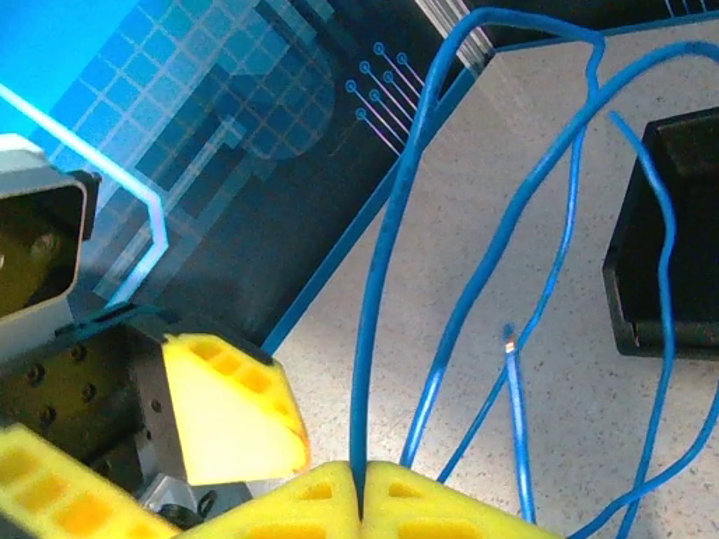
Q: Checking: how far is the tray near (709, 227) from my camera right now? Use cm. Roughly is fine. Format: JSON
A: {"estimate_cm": 43}
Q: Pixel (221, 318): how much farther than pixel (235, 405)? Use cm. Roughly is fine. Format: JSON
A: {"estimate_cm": 63}
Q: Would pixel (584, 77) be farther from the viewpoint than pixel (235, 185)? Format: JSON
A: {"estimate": false}
